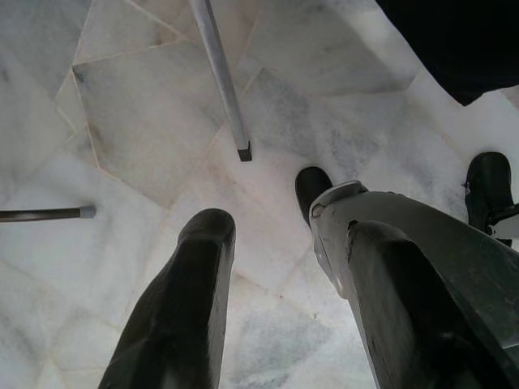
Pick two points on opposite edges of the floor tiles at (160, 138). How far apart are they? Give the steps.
Physical size ≈ 28.6 cm
Edge pixels: (139, 51), (175, 195)
Size in pixels = √((175 − 139)² + (195 − 51)²) = 148 px
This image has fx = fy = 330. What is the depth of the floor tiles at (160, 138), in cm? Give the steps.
Depth = focal length × physical size / size in pixels = 330 × 28.6 / 148 = 63.8 cm
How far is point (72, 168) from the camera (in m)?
0.67
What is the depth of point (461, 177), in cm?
60.6
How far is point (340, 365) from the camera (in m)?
0.66
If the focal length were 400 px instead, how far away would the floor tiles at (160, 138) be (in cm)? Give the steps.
Depth = focal length × physical size / size in pixels = 400 × 28.6 / 148 = 77.3 cm
